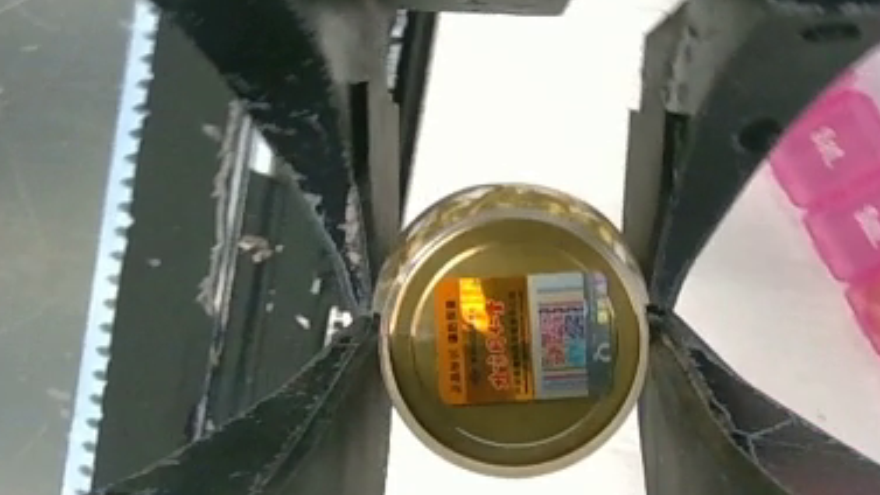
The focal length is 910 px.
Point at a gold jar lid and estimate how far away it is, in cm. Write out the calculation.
Location: (510, 290)
Edge pixels: (513, 185), (513, 475)
Size in pixels = 475 - 185 = 290 px
True size ≈ 4.2 cm
Depth = focal length × true size / size in pixels = 910 × 4.2 / 290 = 13.2 cm
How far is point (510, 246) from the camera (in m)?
0.132
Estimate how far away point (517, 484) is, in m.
0.356
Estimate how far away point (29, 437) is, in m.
0.413
